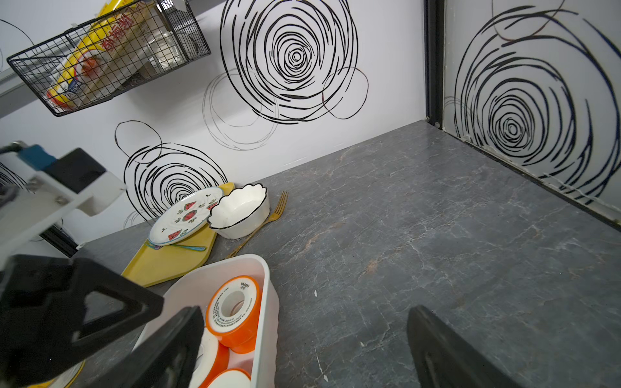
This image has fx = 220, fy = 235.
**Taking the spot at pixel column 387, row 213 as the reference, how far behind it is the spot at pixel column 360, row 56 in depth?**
170 millimeters

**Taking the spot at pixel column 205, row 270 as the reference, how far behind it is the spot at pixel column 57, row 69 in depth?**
50 millimeters

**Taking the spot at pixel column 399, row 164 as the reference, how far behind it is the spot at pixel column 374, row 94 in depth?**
113 millimeters

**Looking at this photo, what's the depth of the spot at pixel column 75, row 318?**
144 millimeters

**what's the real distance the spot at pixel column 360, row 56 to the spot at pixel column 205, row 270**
548 millimeters

